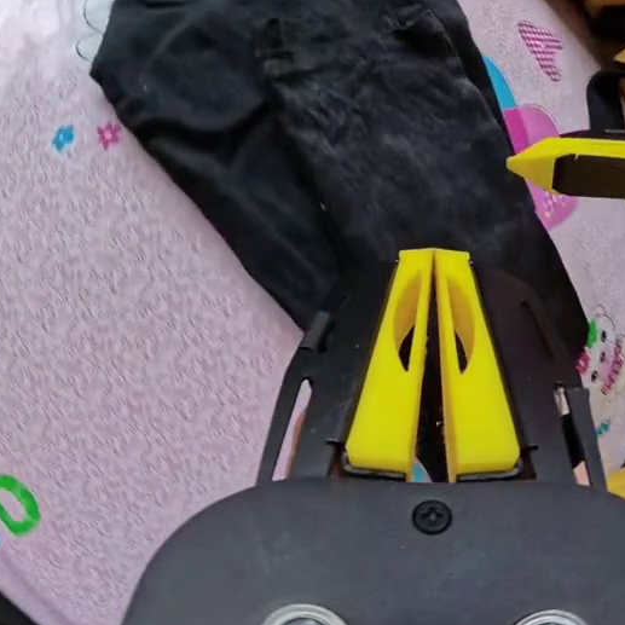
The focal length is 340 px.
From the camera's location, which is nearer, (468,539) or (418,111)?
(468,539)

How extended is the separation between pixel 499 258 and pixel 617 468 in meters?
0.40

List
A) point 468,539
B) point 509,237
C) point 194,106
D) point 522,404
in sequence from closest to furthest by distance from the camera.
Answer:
point 468,539 → point 522,404 → point 194,106 → point 509,237

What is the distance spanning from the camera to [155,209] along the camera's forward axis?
172 mm

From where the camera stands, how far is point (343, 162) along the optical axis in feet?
0.55

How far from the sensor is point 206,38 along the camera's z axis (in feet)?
0.49

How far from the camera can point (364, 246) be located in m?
0.17

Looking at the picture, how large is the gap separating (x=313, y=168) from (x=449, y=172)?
85 millimetres

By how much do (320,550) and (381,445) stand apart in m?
0.03

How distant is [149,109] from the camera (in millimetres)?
148

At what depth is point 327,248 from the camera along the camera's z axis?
178mm

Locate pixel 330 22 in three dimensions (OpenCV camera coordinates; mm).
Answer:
(-2, -177, 166)

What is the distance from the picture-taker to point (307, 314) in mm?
186

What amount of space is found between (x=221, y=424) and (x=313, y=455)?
13.9 centimetres

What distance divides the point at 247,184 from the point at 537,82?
0.30 metres

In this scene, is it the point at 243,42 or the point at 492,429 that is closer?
the point at 492,429

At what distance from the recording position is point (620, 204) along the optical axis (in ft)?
0.93

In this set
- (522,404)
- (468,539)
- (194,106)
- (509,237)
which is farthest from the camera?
(509,237)

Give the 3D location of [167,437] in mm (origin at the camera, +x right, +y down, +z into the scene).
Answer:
(-85, 70, 186)

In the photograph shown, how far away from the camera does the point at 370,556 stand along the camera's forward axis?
0.156 ft

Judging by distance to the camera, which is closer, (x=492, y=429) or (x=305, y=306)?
(x=492, y=429)

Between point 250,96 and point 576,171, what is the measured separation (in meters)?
0.17

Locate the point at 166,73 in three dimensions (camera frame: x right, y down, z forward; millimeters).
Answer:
(-86, -117, 148)
